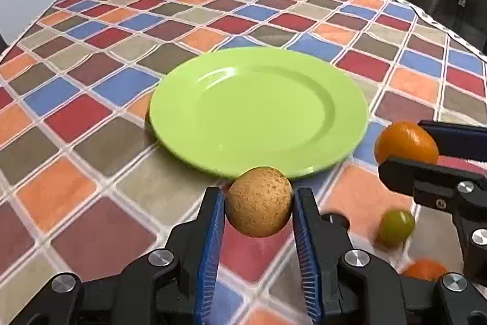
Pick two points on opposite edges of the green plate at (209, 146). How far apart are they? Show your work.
Actual size: about 22.0 cm
Edges: (147, 113), (369, 111)
Size in the image = sqrt((369 - 147)^2 + (113 - 111)^2) = 222 px
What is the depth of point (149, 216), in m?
0.236
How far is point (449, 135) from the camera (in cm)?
14.5
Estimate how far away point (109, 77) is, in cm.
39.8
